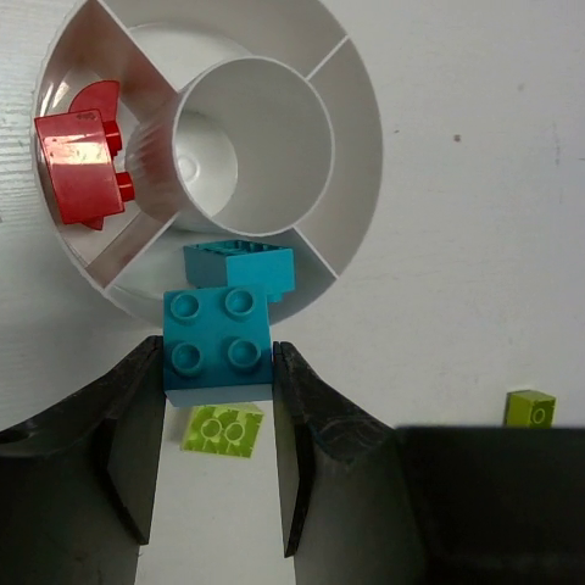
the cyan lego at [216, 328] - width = 31 mm
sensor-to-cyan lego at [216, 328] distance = 141 mm
